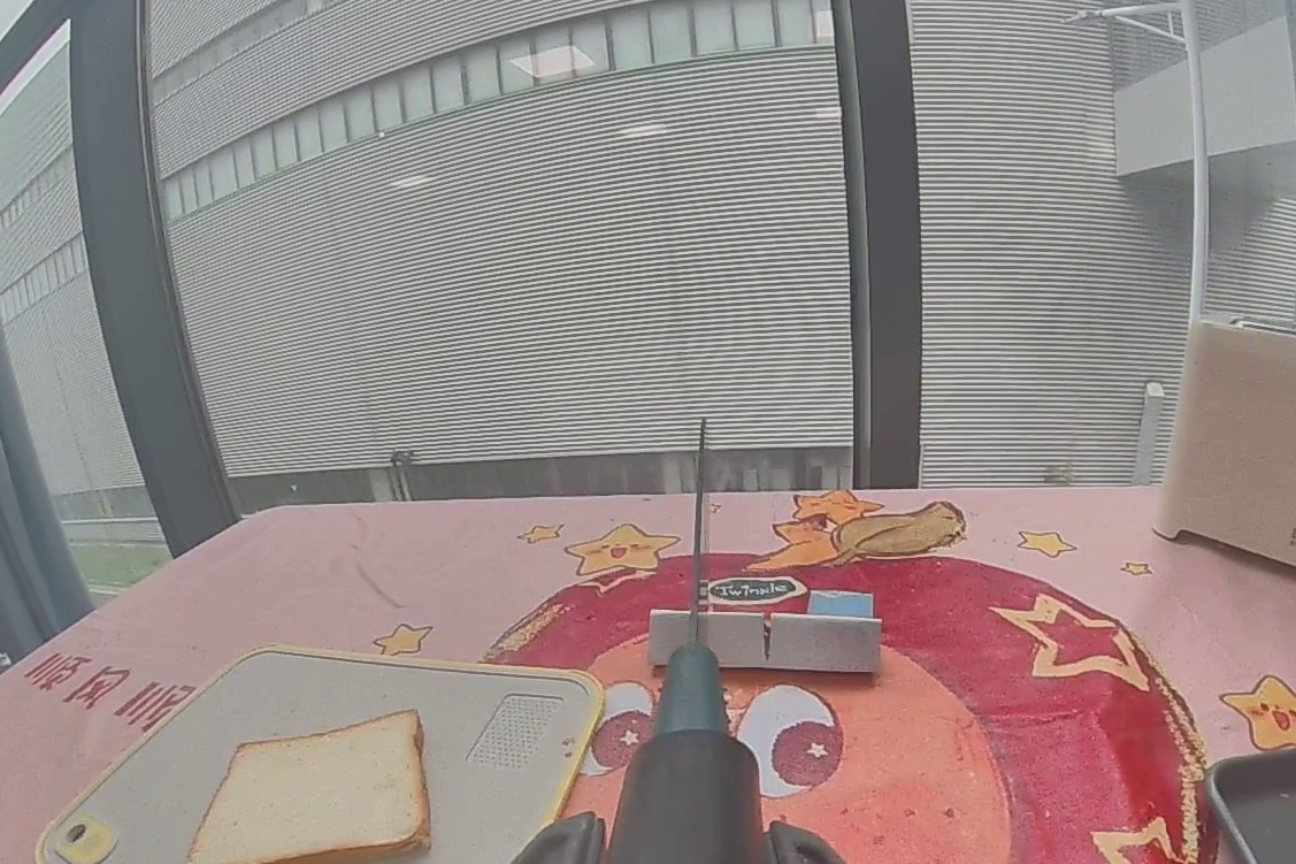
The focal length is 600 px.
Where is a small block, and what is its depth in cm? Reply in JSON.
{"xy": [806, 642], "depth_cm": 28.3}
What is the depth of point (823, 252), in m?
0.81
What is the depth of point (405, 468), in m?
1.09
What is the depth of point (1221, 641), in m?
0.25
